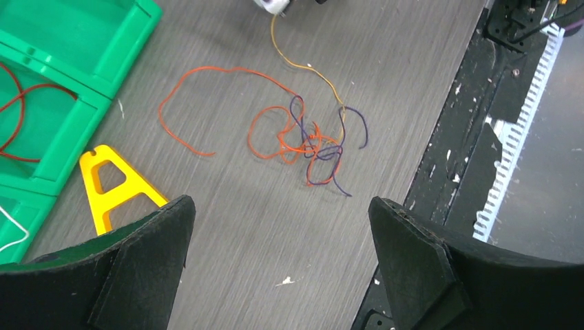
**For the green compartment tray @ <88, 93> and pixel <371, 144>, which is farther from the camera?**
pixel <371, 144>

